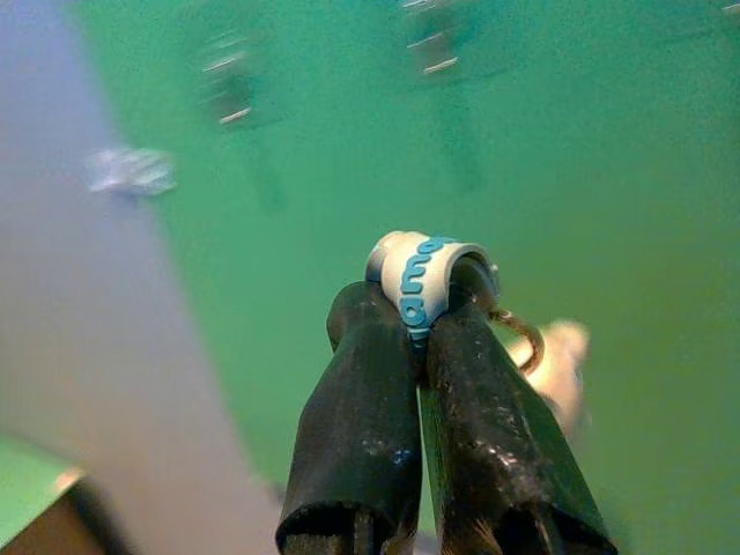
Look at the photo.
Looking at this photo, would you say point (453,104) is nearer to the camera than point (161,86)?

Yes.

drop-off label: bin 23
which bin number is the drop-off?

The drop-off is bin 23.

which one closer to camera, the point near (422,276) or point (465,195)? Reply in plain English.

The point near (422,276) is closer to the camera.

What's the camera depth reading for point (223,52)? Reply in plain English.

About 25.2 centimeters.

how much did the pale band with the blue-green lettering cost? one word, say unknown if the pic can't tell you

Unknown

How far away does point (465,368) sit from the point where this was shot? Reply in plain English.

The depth is 6.8 centimeters.

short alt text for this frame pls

Black gripper above a green surface

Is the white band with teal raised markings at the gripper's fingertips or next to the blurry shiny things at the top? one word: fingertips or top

Fingertips

